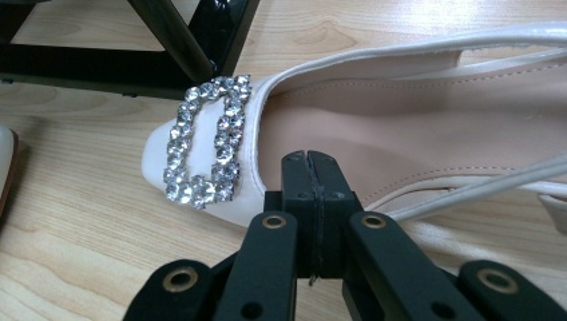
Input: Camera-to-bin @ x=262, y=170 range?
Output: Bin not visible
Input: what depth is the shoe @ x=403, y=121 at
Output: 14.2 cm
